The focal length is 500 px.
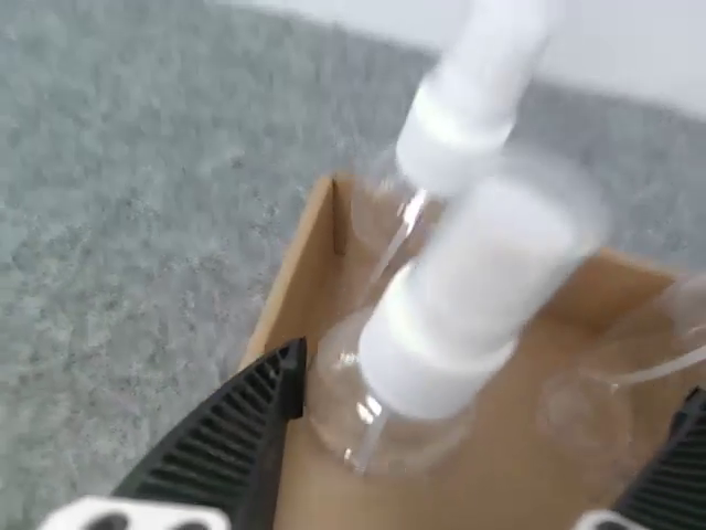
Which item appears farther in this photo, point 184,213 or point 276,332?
point 184,213

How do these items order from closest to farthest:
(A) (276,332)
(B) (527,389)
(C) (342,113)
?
(A) (276,332), (B) (527,389), (C) (342,113)

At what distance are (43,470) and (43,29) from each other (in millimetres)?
232

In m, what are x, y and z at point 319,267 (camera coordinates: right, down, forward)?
(-0.017, 0.001, 0.197)

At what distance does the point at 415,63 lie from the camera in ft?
0.900

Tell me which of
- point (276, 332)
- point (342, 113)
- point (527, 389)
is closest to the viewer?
point (276, 332)

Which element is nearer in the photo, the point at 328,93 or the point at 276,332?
the point at 276,332

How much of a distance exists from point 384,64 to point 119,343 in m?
0.194

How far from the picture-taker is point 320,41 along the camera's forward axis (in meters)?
0.278

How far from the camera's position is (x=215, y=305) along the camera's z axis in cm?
20.6

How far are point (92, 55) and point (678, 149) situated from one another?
321 millimetres

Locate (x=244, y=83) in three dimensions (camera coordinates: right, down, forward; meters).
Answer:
(-0.063, -0.097, 0.266)

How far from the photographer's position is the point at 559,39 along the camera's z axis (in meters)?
0.260

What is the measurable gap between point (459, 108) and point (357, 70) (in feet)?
0.633

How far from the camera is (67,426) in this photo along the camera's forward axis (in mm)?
179

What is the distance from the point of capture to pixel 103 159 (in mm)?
234

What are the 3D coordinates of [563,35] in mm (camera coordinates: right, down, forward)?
(104, -119, 258)

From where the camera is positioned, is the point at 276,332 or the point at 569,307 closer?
the point at 276,332

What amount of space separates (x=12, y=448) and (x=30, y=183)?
0.115m

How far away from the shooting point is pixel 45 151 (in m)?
0.232

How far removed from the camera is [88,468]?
0.173 meters

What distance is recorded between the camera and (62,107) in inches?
9.69
